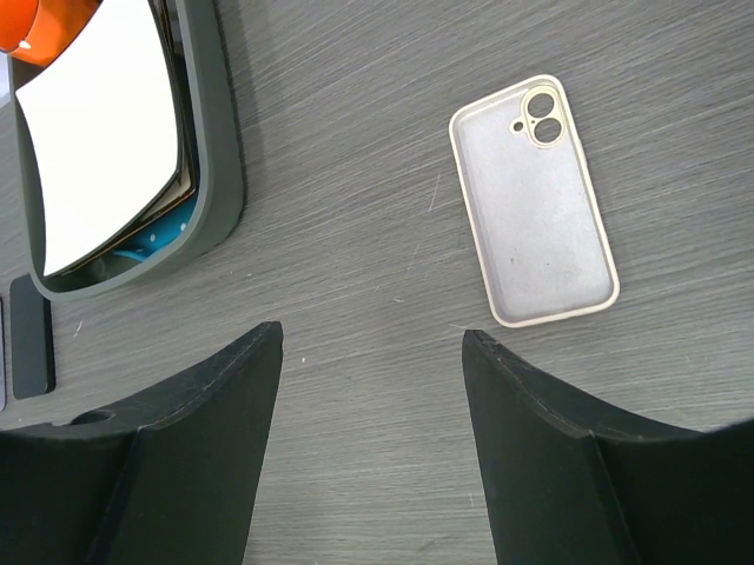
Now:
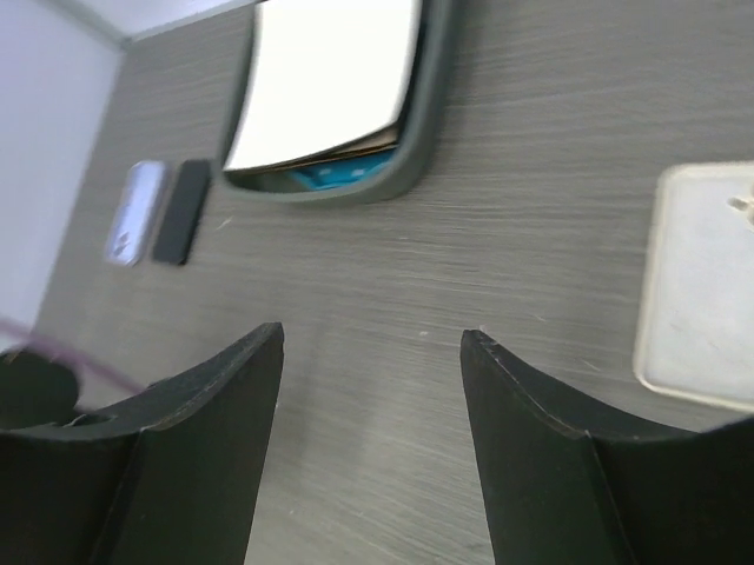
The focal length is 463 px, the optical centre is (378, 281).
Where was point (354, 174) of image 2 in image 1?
[177, 230]
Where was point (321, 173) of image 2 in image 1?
[147, 242]
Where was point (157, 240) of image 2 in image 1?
[13, 377]
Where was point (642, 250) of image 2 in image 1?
[459, 199]
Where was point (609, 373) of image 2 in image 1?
[476, 326]
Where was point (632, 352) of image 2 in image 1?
[486, 298]
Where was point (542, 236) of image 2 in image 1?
[370, 221]
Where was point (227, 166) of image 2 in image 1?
[47, 271]
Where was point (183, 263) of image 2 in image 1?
[51, 387]
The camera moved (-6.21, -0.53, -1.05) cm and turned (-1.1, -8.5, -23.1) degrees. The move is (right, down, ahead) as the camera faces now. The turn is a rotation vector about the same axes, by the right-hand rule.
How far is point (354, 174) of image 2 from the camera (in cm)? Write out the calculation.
In image 1: (177, 230)
Lens distortion: small
With the camera's turn undone = (177, 230) rotated by (1.1, 8.5, 23.1) degrees = (288, 165)
Shift in x = 288 - 354 = -66 px
Pixels from centre = 288 - 378 = -90 px
Depth = (focal length * move right - pixels from centre * move ahead) / shift = (463 * (-6.21) - (-90) * (-1.05)) / (-66) = (-2875.23 - 94.5) / (-66) = -2969.73 / (-66) = 45.0 cm
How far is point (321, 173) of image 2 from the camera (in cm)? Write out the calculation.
In image 1: (147, 242)
Lens distortion: small
With the camera's turn undone = (147, 242) rotated by (1.1, 8.5, 23.1) degrees = (258, 166)
Shift in x = 258 - 321 = -63 px
Pixels from centre = 258 - 378 = -120 px
Depth = (focal length * move right - pixels from centre * move ahead) / shift = (463 * (-6.21) - (-120) * (-1.05)) / (-63) = (-2875.23 - 126) / (-63) = -3001.23 / (-63) = 47.6 cm
